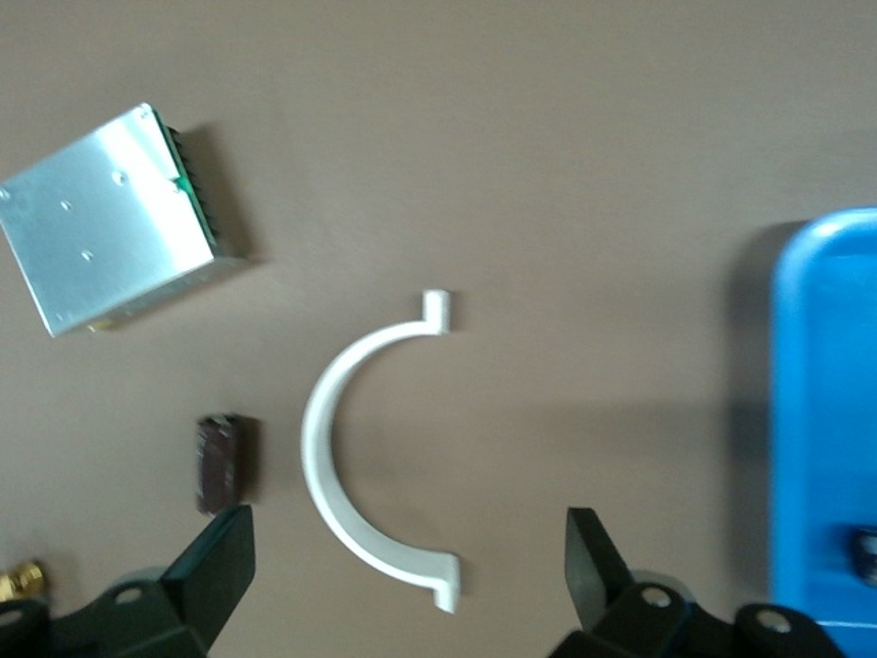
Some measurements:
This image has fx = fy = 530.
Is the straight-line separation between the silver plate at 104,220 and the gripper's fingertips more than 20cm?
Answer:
Yes.
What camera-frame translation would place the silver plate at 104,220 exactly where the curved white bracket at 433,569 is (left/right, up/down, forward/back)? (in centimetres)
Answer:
20.1cm right; 22.0cm down; 1.4cm forward.
